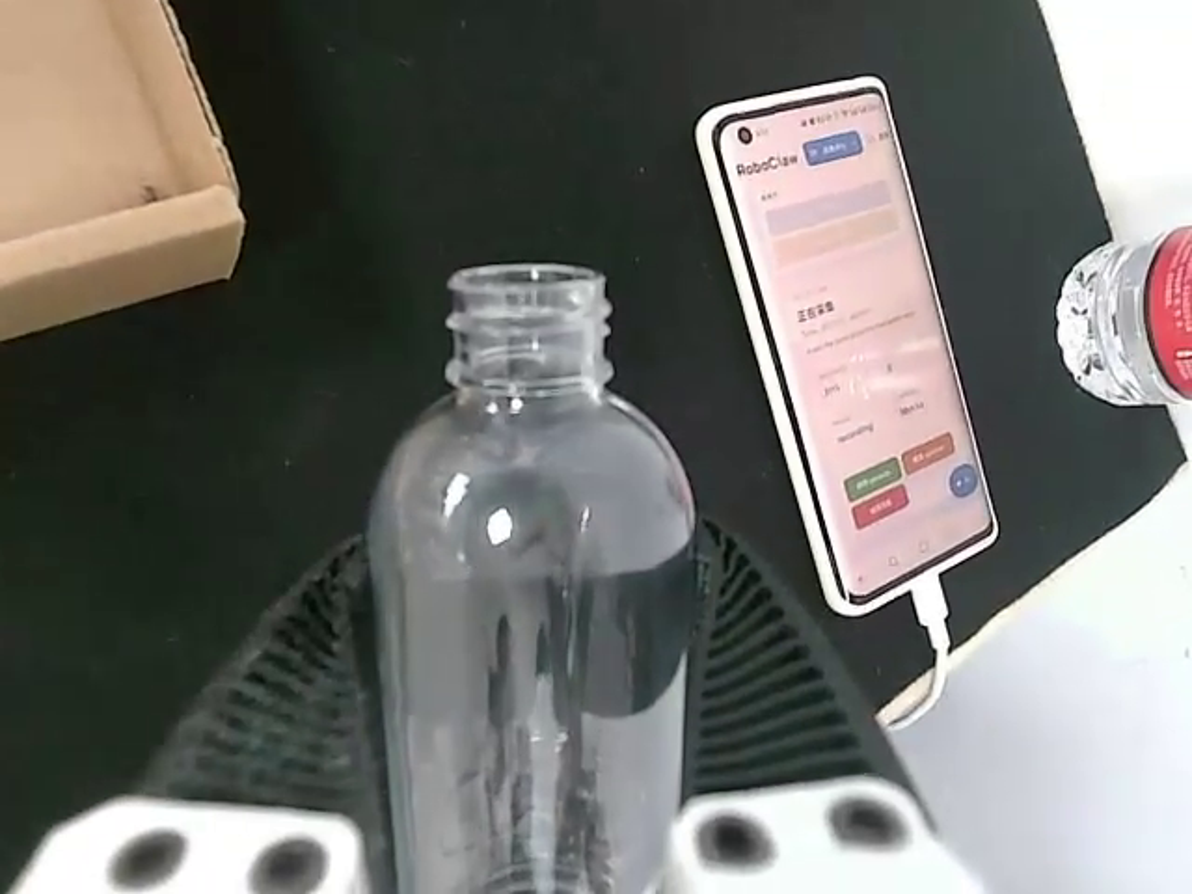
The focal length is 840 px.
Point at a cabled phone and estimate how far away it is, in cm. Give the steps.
Position in the image: (848, 336)
Edge pixels: (784, 92), (913, 584)
Apparent size = √((913 - 784)² + (584 - 92)²) = 509 px
Real size ≈ 16.1 cm
Depth = focal length × real size / apparent size = 840 × 16.1 / 509 = 26.6 cm
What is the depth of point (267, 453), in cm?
20.6
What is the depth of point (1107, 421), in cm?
31.8
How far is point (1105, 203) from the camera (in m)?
0.326
